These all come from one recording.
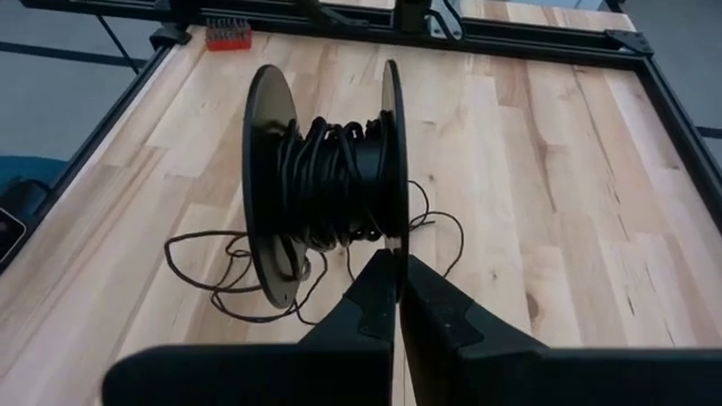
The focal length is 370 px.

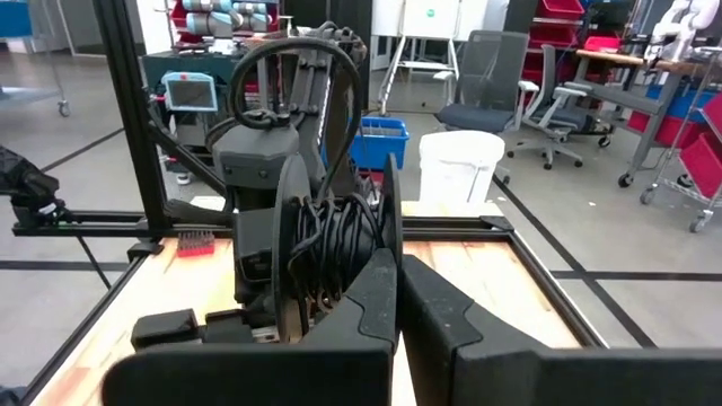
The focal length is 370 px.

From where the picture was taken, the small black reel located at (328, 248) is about 12.6cm away.
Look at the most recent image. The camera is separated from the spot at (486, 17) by 400.6cm.
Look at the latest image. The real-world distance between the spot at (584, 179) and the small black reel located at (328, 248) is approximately 351.8cm.
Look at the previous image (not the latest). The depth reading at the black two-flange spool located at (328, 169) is 11.1cm.
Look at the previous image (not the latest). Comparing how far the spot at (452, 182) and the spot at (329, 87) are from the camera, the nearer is the spot at (452, 182).
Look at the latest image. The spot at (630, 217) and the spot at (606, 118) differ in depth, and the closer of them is the spot at (630, 217).
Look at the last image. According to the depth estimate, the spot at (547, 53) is 318.5cm from the camera.
